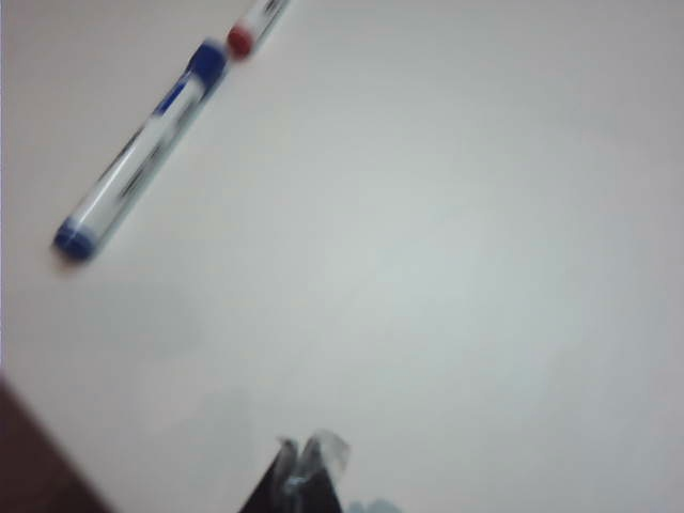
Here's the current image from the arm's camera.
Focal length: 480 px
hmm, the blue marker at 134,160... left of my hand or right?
left
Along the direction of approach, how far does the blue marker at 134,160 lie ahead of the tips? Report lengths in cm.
15.7
